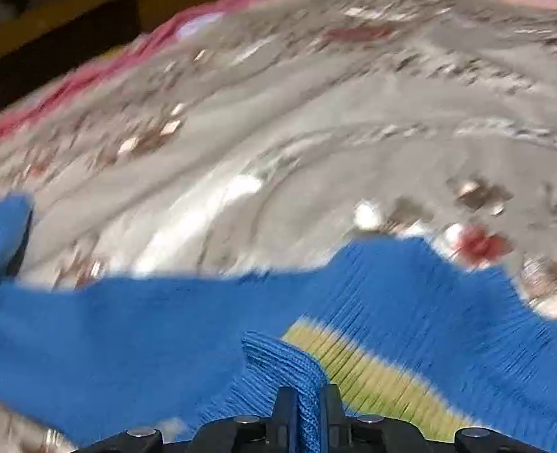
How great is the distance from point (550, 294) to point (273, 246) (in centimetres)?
15.3

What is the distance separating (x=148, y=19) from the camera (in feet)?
3.83

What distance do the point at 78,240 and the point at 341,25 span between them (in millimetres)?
448

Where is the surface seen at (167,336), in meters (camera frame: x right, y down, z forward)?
(-0.053, 0.051, 0.220)

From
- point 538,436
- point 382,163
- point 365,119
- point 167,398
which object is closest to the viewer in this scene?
point 538,436

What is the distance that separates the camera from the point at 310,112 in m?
0.38

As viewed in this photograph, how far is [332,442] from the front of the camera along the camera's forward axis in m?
0.09

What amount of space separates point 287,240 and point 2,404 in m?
0.19

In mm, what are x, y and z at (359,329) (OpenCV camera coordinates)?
(34, 43, 199)

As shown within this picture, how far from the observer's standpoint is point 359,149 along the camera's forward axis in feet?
1.09

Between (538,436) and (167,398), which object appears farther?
(167,398)

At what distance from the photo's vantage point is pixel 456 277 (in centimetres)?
20.0

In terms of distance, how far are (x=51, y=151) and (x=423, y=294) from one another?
1.382 feet

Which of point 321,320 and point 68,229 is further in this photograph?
point 68,229

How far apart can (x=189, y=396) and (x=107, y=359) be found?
49 millimetres

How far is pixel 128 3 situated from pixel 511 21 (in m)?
0.97

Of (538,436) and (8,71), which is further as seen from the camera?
(8,71)

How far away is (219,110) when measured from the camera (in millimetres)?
445

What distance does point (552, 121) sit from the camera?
0.34 m

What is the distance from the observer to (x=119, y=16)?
3.719 feet

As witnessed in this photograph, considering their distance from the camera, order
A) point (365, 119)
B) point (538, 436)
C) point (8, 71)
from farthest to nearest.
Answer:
point (8, 71)
point (365, 119)
point (538, 436)

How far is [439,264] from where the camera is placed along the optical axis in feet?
0.66

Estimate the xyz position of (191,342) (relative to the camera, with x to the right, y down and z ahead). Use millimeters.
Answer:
(-40, 52, 216)
